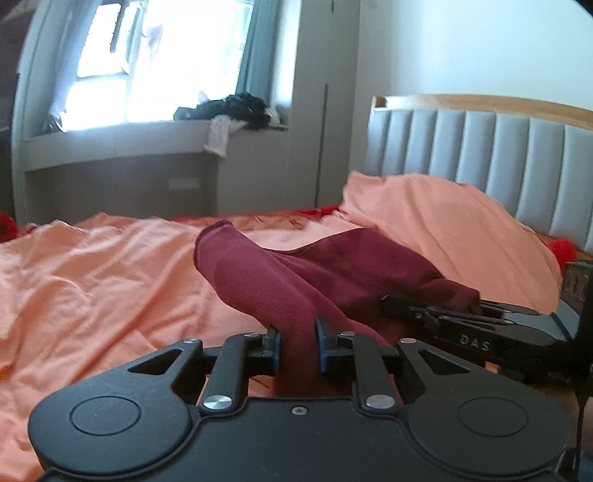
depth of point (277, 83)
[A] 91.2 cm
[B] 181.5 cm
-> B
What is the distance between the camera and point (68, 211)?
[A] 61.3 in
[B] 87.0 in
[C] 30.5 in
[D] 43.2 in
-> A
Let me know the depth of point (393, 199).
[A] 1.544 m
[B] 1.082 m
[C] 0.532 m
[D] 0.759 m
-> D
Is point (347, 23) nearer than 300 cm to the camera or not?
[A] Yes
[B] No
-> A
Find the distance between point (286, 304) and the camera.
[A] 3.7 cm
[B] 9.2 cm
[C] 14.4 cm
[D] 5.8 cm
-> C
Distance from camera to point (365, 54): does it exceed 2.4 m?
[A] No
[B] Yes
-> A
